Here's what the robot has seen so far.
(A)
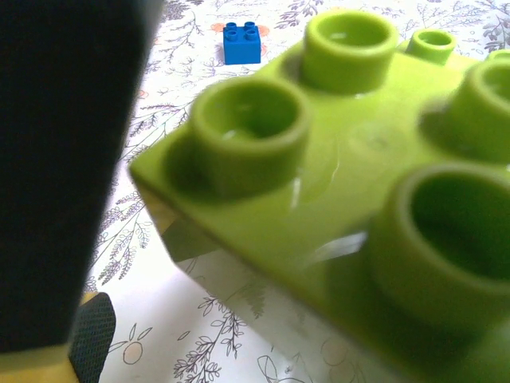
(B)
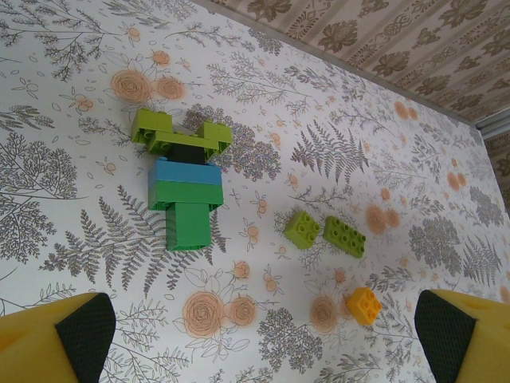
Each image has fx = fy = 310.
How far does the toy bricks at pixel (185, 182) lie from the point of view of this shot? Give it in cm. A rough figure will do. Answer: About 28 cm.
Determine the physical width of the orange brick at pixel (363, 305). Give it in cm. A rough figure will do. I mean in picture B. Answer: Probably around 4 cm.
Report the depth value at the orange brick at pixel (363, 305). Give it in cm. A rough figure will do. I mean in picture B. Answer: Maybe 37 cm.
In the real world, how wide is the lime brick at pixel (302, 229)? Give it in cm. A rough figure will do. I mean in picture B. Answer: 4 cm or so.
